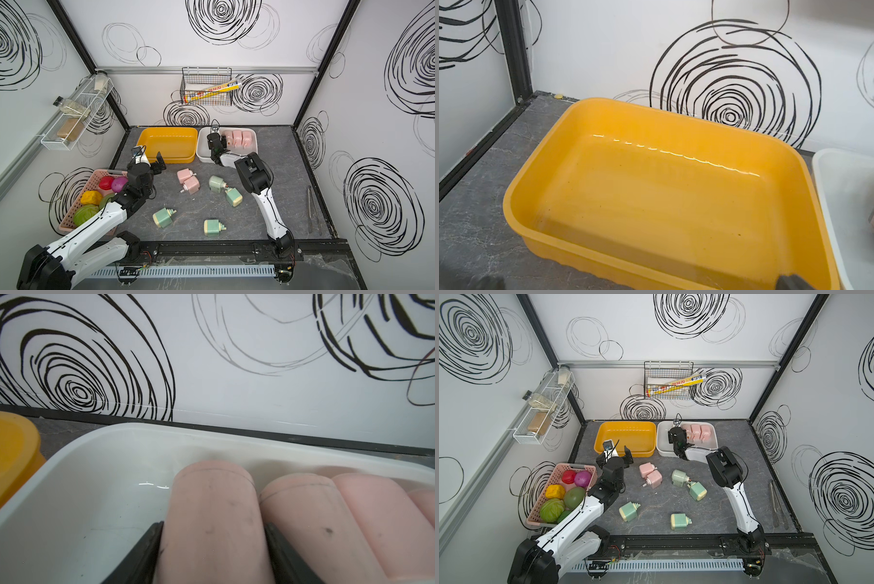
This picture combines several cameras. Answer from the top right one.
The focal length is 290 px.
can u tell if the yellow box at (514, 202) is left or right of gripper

Left.

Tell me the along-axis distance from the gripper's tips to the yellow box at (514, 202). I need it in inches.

7.3 inches.

